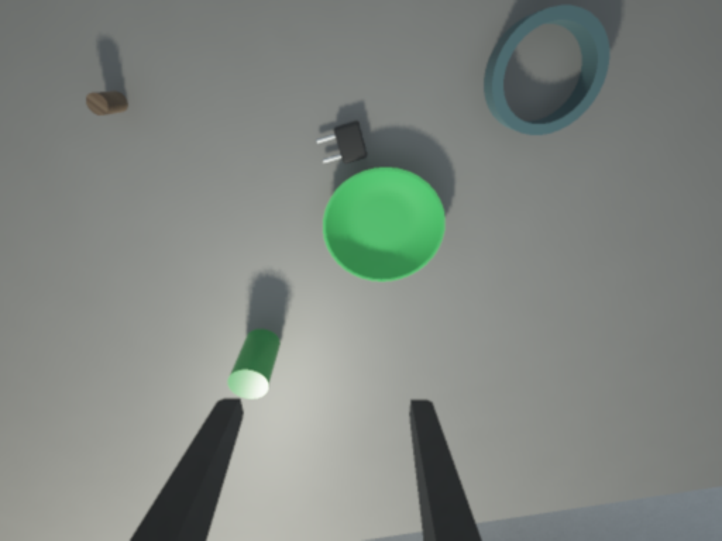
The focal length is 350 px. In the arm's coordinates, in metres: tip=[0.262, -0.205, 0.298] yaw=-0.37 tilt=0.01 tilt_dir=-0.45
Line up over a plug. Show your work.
Plug: at (347, 142)
Where the gripper would land: (349, 167)
Gap right in the picture ≈ -0.002 m
Gap up in the picture ≈ 0.026 m
Picture right, in the arm's axes = (cos(yaw), sin(yaw)) = (cos(-0.37), sin(-0.37)) = (0.932, -0.362)
Picture up, in the arm's axes = (-sin(yaw), cos(yaw)) = (0.362, 0.932)
Move = gap right × picture right + gap up × picture up = -0.002 × (0.932, -0.362) + 0.026 × (0.362, 0.932) = (0.008, 0.025) m
Target = tip + move = (0.262, -0.205) + (0.008, 0.025) = (0.270, -0.180) m
Distance to move = √(0.008² + 0.025²) = 0.026 m
Lined up to begin with (within 0.02 m)? 0.026 ≥ 0.02, so no
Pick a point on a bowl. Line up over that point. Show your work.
Bowl: at (384, 224)
Where the gripper would land: (349, 167)
Gap right in the picture ≈ 0.037 m
Gap up in the picture ≈ -0.060 m
Picture right, in the arm's axes = (cos(yaw), sin(yaw)) = (cos(-0.37), sin(-0.37)) = (0.932, -0.362)
Picture up, in the arm's axes = (-sin(yaw), cos(yaw)) = (0.362, 0.932)
Move = gap right × picture right + gap up × picture up = 0.037 × (0.932, -0.362) + (-0.060) × (0.362, 0.932) = (0.013, -0.069) m
Target = tip + move = (0.262, -0.205) + (0.013, -0.069) = (0.275, -0.274) m
Distance to move = √(0.013² + (-0.069)²) = 0.070 m
Lined up to begin with (within 0.02 m)? 0.070 ≥ 0.02, so no
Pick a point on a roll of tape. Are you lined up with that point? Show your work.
Roll of tape: at (587, 79)
Where the gripper would land: (349, 167)
Gap right in the picture ≈ 0.205 m
Gap up in the picture ≈ 0.080 m
Picture right, in the arm's axes = (cos(yaw), sin(yaw)) = (cos(-0.37), sin(-0.37)) = (0.932, -0.362)
Picture up, in the arm's axes = (-sin(yaw), cos(yaw)) = (0.362, 0.932)
Move = gap right × picture right + gap up × picture up = 0.205 × (0.932, -0.362) + 0.080 × (0.362, 0.932) = (0.220, 0.000) m
Target = tip + move = (0.262, -0.205) + (0.220, 0.000) = (0.482, -0.205) m
Distance to move = √(0.220² + 0.000²) = 0.220 m
Lined up (within 0.02 m)? 0.220 ≥ 0.02, so no
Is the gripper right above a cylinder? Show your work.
Cylinder: at (106, 103)
Where the gripper would land: (349, 167)
Gap right in the picture ≈ -0.204 m
Gap up in the picture ≈ 0.058 m
Picture right, in the arm's axes = (cos(yaw), sin(yaw)) = (cos(-0.37), sin(-0.37)) = (0.932, -0.362)
Picture up, in the arm's axes = (-sin(yaw), cos(yaw)) = (0.362, 0.932)
Move = gap right × picture right + gap up × picture up = -0.204 × (0.932, -0.362) + 0.058 × (0.362, 0.932) = (-0.169, 0.128) m
Target = tip + move = (0.262, -0.205) + (-0.169, 0.128) = (0.093, -0.077) m
Distance to move = √((-0.169)² + 0.128²) = 0.212 m
Lined up (within 0.02 m)? 0.212 ≥ 0.02, so no
